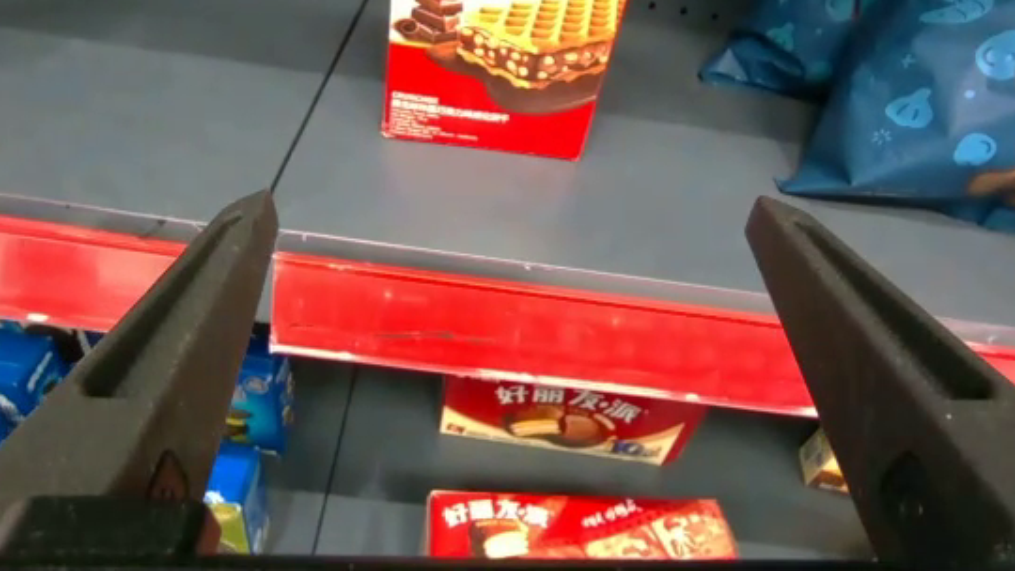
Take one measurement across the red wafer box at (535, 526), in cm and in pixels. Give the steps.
Real size: about 26.0 cm
Edges: (427, 523), (731, 533)
Size in the image = sqrt((731 - 427)^2 + (533 - 523)^2) = 304 px
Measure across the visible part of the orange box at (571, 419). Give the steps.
Real size: about 27.0 cm
Edges: (444, 400), (691, 437)
Size in the image = sqrt((691 - 444)^2 + (437 - 400)^2) = 250 px
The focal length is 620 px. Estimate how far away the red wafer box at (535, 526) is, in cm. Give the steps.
Distance = focal length * real size / size in the image = 620 * 26.0 / 304 = 53.0 cm
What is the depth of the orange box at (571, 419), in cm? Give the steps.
Distance = focal length * real size / size in the image = 620 * 27.0 / 250 = 67.0 cm
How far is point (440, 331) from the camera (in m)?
0.258
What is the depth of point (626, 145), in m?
0.350
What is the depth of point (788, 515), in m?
0.667
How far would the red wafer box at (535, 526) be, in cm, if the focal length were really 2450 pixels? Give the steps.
Distance = focal length * real size / size in the image = 2450 * 26.0 / 304 = 209.5 cm
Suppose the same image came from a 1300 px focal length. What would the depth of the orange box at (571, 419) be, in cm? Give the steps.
Distance = focal length * real size / size in the image = 1300 * 27.0 / 250 = 140.4 cm
